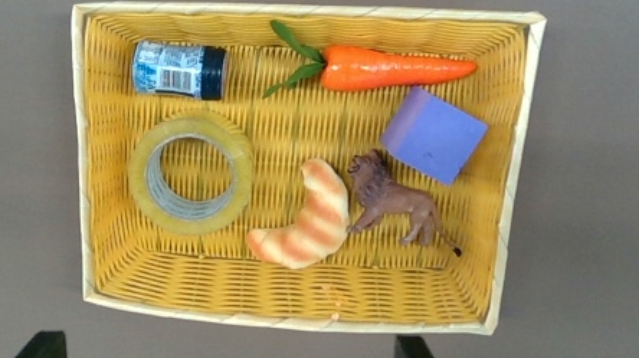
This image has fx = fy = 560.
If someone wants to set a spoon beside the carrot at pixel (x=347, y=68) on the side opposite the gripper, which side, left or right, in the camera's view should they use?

Right.

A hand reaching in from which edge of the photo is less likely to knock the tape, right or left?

Right.

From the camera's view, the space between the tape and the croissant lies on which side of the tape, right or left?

Right.

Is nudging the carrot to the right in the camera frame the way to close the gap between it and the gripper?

No.

